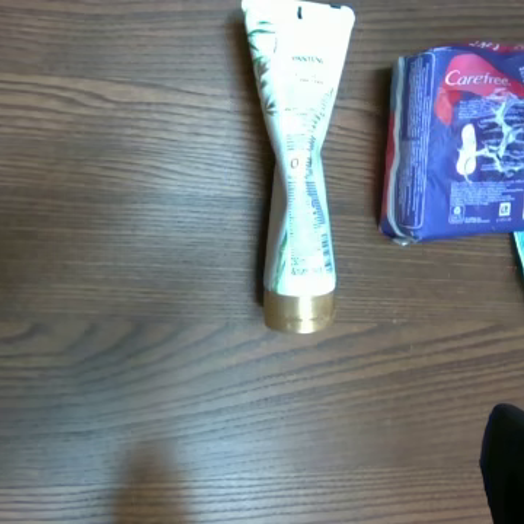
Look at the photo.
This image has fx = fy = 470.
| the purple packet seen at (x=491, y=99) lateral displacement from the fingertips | 16.4 cm to the right |
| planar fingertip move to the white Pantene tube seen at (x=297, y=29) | 4.4 cm to the right and 7.4 cm up |
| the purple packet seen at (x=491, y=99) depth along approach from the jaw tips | 23.4 cm |
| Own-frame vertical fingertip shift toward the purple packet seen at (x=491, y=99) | Up |
